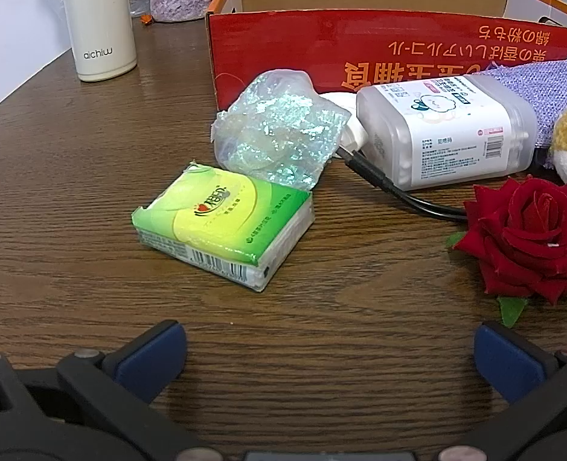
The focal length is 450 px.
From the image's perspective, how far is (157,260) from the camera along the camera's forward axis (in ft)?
0.654

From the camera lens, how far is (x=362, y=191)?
0.751 ft

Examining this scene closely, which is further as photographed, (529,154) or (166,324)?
(529,154)

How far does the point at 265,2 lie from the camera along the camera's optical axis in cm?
45.4

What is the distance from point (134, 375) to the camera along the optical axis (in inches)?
4.24

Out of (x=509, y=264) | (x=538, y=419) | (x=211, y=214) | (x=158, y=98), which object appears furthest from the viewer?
(x=158, y=98)

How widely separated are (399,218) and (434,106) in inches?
2.31

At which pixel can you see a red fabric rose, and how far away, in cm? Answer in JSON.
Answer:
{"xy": [530, 235], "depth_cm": 14.9}

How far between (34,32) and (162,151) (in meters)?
0.632

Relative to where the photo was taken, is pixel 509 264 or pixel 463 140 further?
pixel 463 140

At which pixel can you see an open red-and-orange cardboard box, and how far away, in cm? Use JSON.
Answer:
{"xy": [395, 35], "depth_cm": 26.8}

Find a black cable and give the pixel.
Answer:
(395, 189)

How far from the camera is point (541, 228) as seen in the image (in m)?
0.150

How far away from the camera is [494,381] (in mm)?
116

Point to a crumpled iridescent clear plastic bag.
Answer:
(273, 130)

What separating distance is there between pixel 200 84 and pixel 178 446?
33.9cm

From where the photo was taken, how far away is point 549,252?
145 mm

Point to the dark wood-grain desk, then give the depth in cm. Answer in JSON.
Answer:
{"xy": [2, 235], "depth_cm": 22.2}

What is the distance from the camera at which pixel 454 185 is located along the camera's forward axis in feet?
0.745

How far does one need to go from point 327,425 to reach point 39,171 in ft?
0.813

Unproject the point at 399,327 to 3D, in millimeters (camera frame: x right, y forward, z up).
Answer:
(43, 162, -36)

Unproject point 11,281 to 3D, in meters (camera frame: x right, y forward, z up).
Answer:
(-0.136, 0.194, -0.026)
